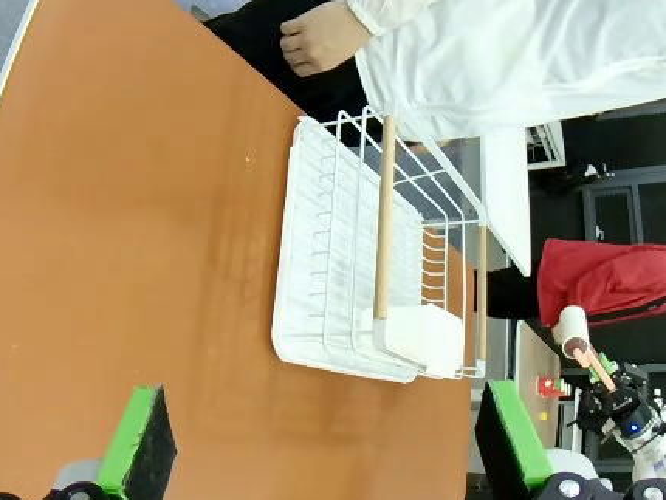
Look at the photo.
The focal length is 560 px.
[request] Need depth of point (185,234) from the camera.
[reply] ~20.9 inches
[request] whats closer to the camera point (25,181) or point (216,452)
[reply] Point (25,181)
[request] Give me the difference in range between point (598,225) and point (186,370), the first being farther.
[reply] ~154.6 inches
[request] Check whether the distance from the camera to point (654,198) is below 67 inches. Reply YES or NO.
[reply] NO
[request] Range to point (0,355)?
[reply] ~13.7 inches
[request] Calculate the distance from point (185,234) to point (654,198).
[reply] ~182.6 inches
